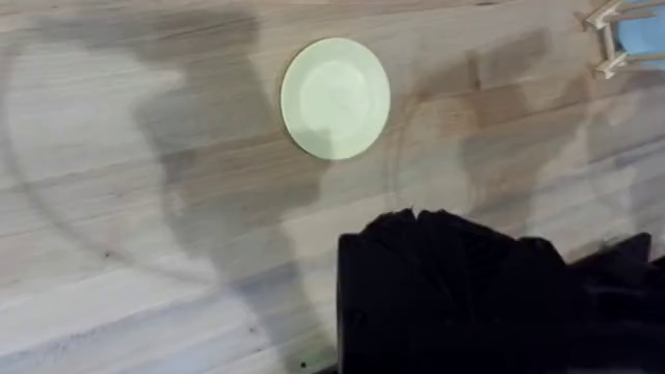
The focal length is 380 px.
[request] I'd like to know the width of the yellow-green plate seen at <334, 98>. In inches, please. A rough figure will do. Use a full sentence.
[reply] The yellow-green plate seen at <334, 98> has a width of 4 inches.
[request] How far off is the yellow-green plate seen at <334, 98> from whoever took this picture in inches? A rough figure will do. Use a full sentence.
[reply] From where the picture was taken, the yellow-green plate seen at <334, 98> is about 15 inches away.
